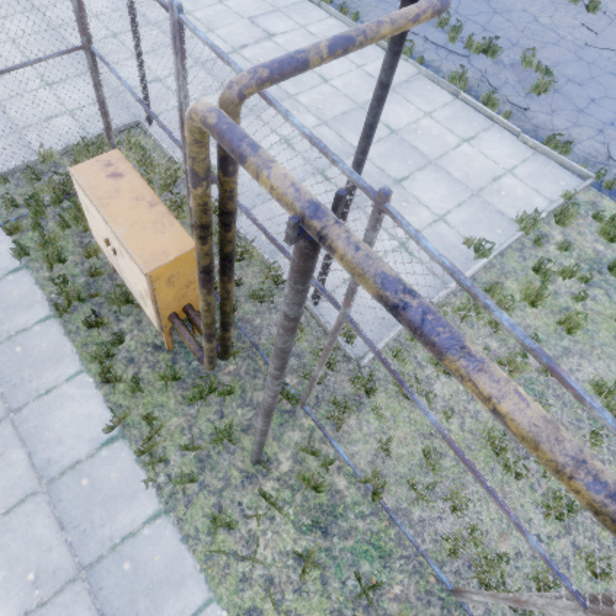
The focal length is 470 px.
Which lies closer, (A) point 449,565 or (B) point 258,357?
(A) point 449,565

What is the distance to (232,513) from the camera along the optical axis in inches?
216

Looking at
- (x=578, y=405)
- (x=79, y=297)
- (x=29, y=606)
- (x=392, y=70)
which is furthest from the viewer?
(x=578, y=405)

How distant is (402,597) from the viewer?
17.8 feet

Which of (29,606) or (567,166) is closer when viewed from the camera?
(29,606)

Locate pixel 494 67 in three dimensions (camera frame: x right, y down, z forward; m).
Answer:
(4.24, -5.59, 10.67)

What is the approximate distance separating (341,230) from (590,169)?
31.2 feet

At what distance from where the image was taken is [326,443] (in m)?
6.04

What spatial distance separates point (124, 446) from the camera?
561cm

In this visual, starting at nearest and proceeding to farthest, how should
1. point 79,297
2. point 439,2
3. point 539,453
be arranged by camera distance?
point 539,453
point 439,2
point 79,297

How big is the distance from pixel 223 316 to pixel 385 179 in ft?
17.4

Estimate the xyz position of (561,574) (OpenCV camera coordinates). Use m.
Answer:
(1.57, 1.65, 3.41)

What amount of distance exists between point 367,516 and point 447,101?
27.2 feet

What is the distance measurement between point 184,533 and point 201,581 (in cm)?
48

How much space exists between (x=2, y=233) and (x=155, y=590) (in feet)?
17.7

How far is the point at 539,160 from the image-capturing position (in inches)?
366

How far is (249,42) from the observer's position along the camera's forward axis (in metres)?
10.0

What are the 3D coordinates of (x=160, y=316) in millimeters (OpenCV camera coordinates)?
(-1716, 80, 5262)

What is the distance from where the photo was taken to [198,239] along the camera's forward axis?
9.97 ft

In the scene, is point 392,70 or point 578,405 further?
point 578,405

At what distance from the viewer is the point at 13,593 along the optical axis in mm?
4794

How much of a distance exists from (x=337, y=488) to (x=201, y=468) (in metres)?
1.60

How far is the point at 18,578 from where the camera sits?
4.85 meters
